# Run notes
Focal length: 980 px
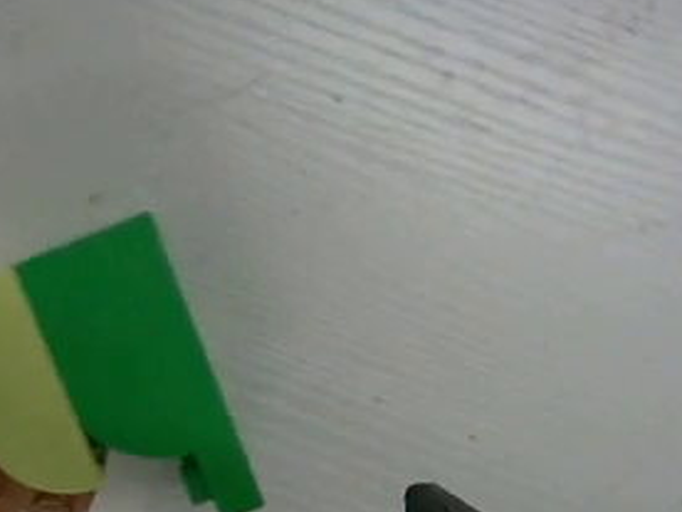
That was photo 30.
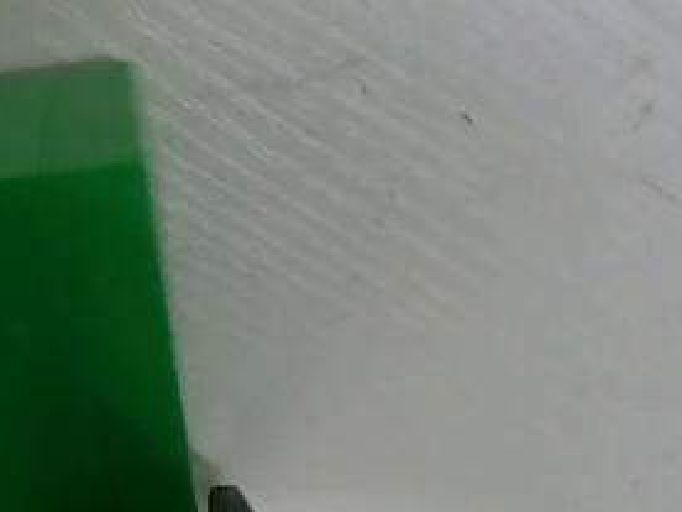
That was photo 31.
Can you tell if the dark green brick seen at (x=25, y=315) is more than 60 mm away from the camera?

yep

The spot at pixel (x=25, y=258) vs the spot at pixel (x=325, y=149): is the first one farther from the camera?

nope

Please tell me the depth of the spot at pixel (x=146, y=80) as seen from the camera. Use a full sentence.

Seen from the camera, the spot at pixel (x=146, y=80) lies at a depth of 120 mm.

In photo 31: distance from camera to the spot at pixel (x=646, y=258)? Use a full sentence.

From the lens, the spot at pixel (x=646, y=258) is about 150 mm away.

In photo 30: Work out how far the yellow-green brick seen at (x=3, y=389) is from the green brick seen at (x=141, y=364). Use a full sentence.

As the crow flies, the yellow-green brick seen at (x=3, y=389) to the green brick seen at (x=141, y=364) is 28 mm.

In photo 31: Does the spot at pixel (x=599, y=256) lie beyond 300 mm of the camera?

nope

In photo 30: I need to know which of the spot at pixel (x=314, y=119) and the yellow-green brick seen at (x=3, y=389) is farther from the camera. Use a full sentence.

Of the spot at pixel (x=314, y=119) and the yellow-green brick seen at (x=3, y=389), the one sitting further away is the spot at pixel (x=314, y=119).

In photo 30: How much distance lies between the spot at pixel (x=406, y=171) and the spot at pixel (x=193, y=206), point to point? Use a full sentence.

The straight-line distance between the spot at pixel (x=406, y=171) and the spot at pixel (x=193, y=206) is 48 mm.

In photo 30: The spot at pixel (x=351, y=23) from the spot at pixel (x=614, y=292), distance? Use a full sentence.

The real-world distance between the spot at pixel (x=351, y=23) and the spot at pixel (x=614, y=292) is approximately 86 mm.

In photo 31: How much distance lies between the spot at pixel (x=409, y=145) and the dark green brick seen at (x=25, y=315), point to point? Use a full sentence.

The straight-line distance between the spot at pixel (x=409, y=145) and the dark green brick seen at (x=25, y=315) is 60 mm.

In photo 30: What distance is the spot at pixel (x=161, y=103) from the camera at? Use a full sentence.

The spot at pixel (x=161, y=103) appears at a camera distance of 216 mm.

